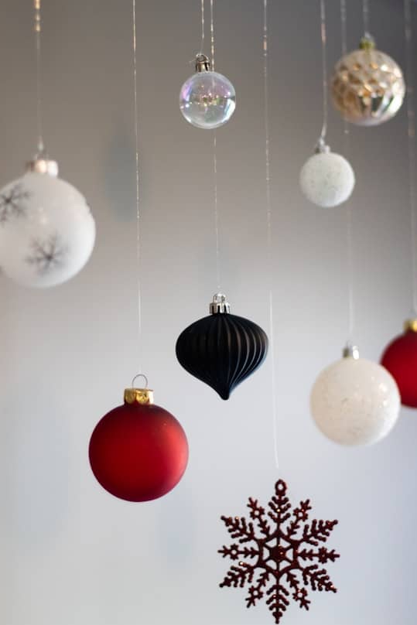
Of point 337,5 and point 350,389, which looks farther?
point 337,5

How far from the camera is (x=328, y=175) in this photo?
2425 millimetres

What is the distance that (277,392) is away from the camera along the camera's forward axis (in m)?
3.12

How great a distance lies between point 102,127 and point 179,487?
0.83m

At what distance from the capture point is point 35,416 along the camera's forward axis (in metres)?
2.46

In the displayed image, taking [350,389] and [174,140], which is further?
[174,140]

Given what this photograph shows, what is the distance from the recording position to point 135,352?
2.71m

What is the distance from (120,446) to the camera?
1889 mm

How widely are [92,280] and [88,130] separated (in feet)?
1.04

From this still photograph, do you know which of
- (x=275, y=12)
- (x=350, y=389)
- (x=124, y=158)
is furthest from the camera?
(x=275, y=12)

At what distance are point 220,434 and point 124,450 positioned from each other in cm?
107

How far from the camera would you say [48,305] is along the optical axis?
2498 millimetres

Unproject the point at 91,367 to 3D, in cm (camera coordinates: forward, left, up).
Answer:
(260, 25, -12)

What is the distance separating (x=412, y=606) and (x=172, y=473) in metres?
1.98

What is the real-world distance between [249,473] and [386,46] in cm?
142

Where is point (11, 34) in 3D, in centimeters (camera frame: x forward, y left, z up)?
(242, 39, 55)

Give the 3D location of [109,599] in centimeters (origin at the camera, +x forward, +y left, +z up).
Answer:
(262, 21, -61)

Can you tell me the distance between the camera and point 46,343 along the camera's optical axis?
2.49 metres

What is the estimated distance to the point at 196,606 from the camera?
9.39 ft

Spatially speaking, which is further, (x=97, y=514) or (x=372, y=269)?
(x=372, y=269)

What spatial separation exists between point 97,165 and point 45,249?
102cm

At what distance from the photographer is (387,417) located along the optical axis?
7.56ft

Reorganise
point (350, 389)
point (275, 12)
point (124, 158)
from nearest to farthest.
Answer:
1. point (350, 389)
2. point (124, 158)
3. point (275, 12)
